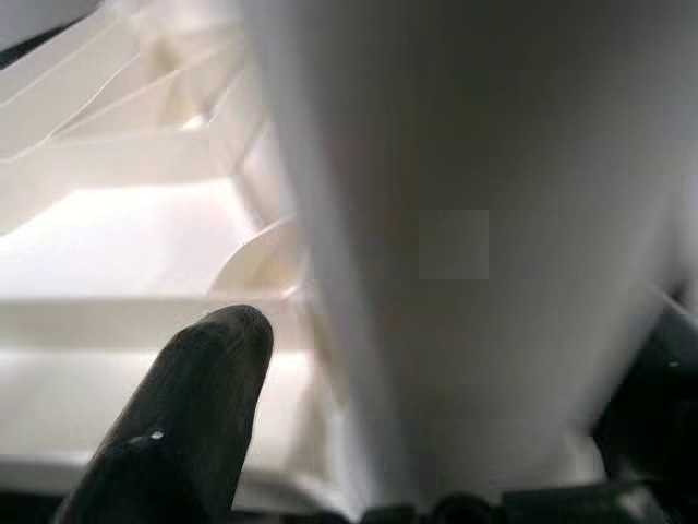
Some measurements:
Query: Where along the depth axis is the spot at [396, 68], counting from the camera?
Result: 76 millimeters
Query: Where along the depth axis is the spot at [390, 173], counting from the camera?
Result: 86 millimeters
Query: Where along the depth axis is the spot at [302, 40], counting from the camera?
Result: 105 millimeters
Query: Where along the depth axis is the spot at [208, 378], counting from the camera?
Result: 69 millimeters
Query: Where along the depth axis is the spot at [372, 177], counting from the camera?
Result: 92 millimeters
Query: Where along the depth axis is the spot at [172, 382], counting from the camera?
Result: 66 millimeters
